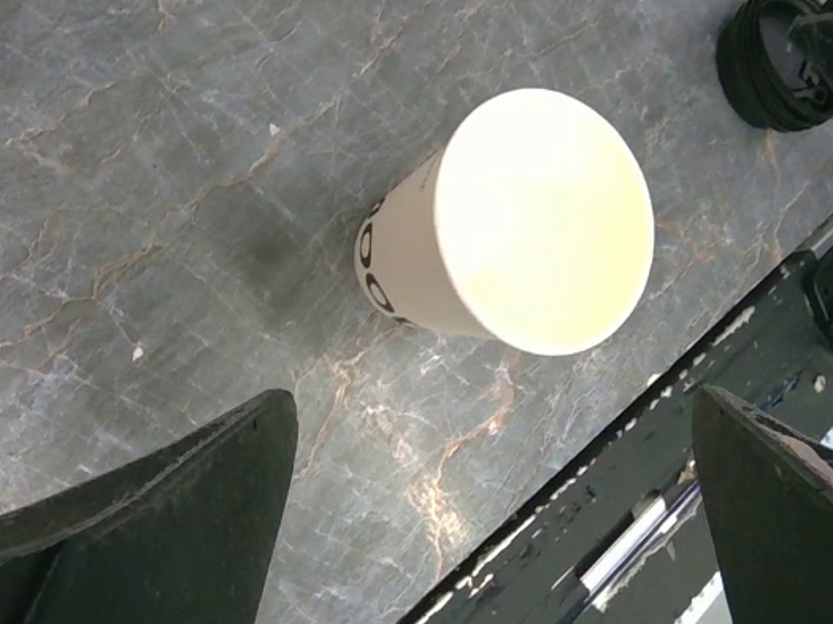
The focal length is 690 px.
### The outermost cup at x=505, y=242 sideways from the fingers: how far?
0.004 m right

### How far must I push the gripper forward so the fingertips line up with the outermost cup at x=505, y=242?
0.080 m

